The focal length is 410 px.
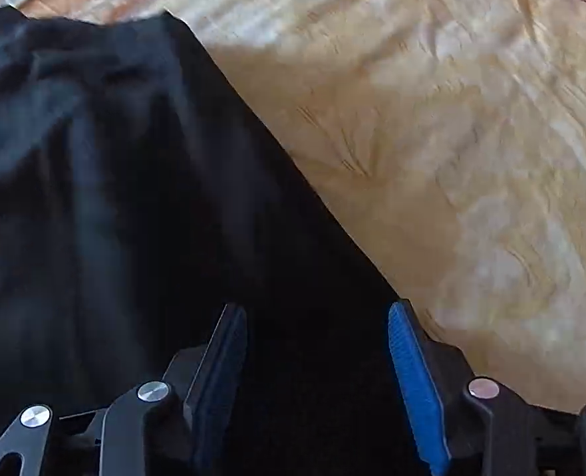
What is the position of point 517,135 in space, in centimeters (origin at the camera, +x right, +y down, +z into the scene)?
(9.0, -4.0, 14.3)

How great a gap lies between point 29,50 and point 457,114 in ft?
0.905

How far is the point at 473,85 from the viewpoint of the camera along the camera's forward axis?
15.8cm

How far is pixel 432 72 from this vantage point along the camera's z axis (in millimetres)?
166

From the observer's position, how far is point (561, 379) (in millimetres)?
103

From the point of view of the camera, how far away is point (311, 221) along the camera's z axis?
138 millimetres

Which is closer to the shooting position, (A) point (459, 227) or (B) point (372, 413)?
(B) point (372, 413)

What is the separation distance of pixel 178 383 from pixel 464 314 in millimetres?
87

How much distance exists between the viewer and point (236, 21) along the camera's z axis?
0.213 metres

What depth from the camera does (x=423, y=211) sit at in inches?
5.44

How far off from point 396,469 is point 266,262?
0.077m

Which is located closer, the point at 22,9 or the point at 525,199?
the point at 525,199

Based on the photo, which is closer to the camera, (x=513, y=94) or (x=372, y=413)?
(x=372, y=413)

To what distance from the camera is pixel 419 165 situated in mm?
146

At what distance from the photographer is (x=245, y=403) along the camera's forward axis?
11.0 cm

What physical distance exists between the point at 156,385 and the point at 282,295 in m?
0.054

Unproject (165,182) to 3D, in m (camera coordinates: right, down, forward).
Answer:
(-0.049, -0.021, 0.150)
